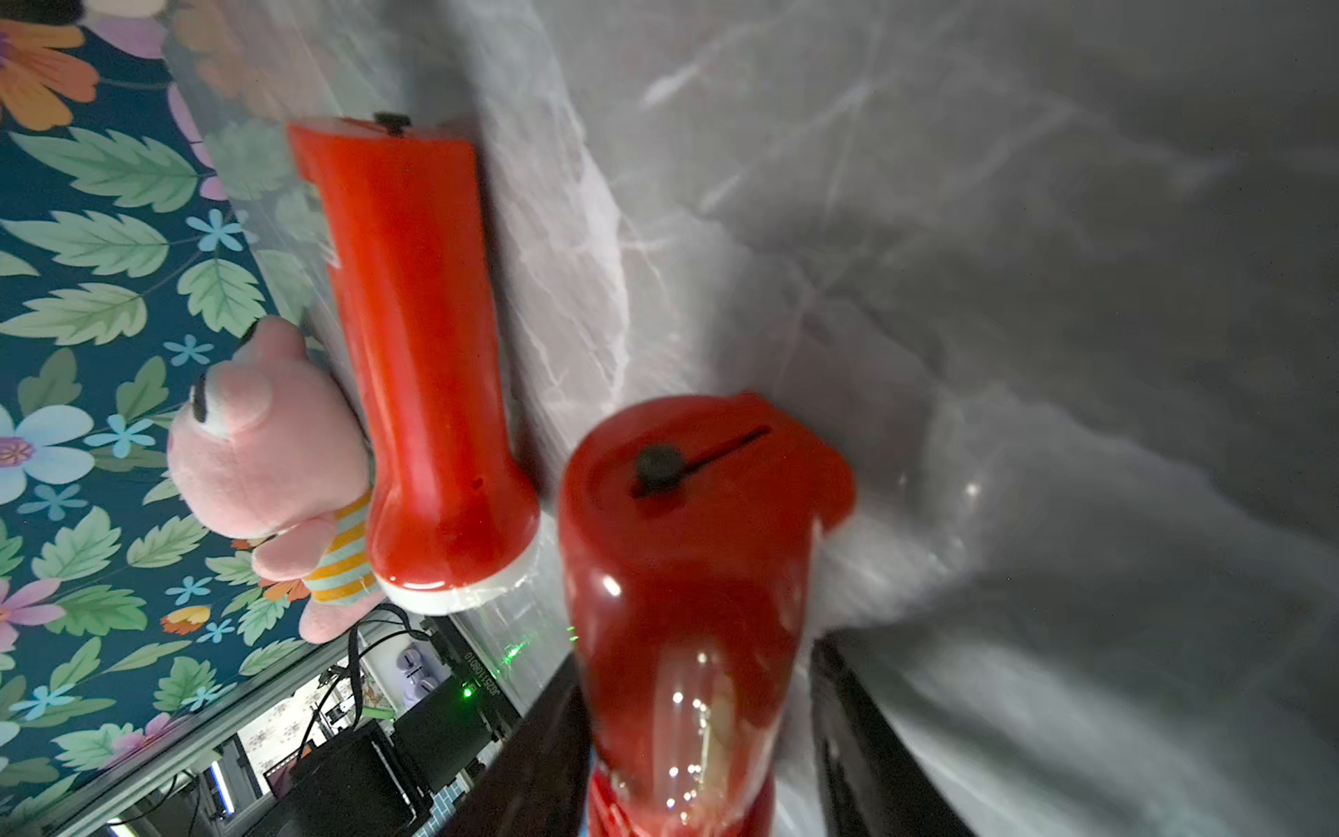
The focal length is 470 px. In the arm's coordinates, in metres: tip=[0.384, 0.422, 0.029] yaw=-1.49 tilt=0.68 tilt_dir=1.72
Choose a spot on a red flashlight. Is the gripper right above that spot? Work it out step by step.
Red flashlight: at (453, 524)
Spot straight below the gripper: (732, 628)
Offset right in the image: about -0.074 m
Offset up in the image: about 0.004 m
Image right, in the arm's axes = (cos(yaw), sin(yaw)) = (cos(-1.49), sin(-1.49)) = (0.081, -0.997)
Image up, in the arm's axes = (-sin(yaw), cos(yaw)) = (0.997, 0.081)
Move = offset right * image right + offset up * image up = -0.074 * (0.081, -0.997) + 0.004 * (0.997, 0.081) = (-0.002, 0.074) m
New position = tip + move = (0.384, 0.422) + (-0.002, 0.074) = (0.382, 0.496) m
Length of the move = sqrt((-0.002)^2 + 0.074^2) = 0.074 m
Lined up (within 0.02 m)? 0.074 >= 0.02, so no
